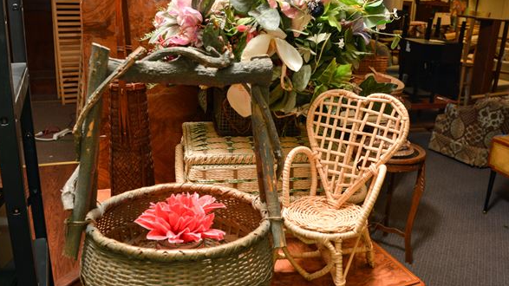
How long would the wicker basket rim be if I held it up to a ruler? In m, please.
0.294 metres.
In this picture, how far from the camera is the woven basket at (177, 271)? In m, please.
0.958 metres.
